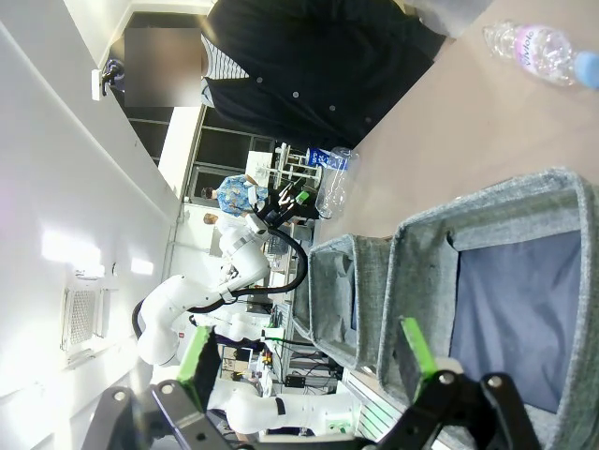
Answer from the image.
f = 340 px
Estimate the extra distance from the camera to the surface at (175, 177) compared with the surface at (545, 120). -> Looks like 5.136m.
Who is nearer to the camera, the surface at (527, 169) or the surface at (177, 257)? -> The surface at (527, 169) is nearer.
